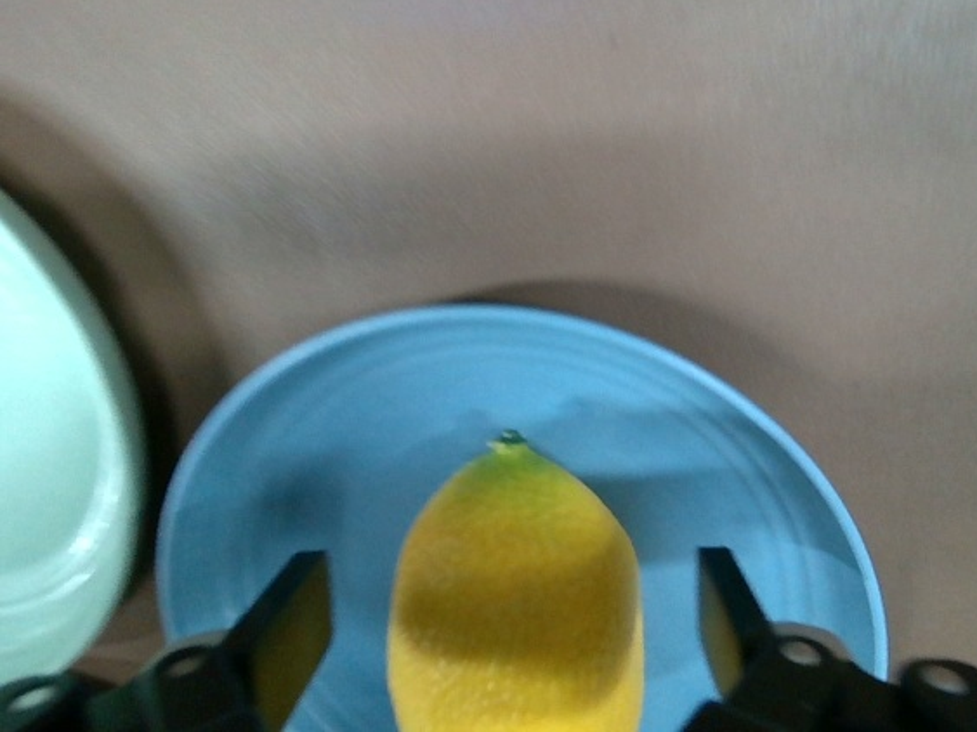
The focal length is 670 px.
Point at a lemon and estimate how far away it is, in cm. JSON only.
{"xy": [514, 635], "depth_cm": 14.2}
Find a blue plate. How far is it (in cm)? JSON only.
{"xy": [325, 453], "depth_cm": 19.1}
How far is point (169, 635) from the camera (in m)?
0.193
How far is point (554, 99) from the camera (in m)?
0.165
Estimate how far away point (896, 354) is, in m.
0.171
